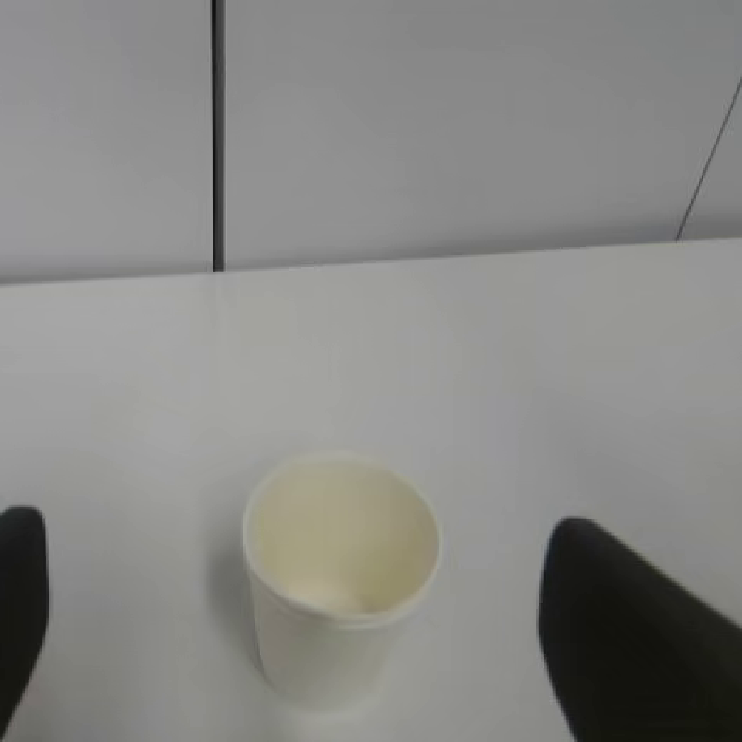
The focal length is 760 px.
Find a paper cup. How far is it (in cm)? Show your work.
Location: (339, 534)
Edge pixels: (266, 674), (381, 467)
Span in the image = sqrt((381 - 266)**2 + (674 - 467)**2) = 237 px
True span ~ 8.9 cm
Distance from the camera = focal length * true span / span in the image = 760 * 8.9 / 237 = 28.5 cm
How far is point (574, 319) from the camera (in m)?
0.522
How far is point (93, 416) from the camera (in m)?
0.416
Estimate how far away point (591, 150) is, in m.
0.558
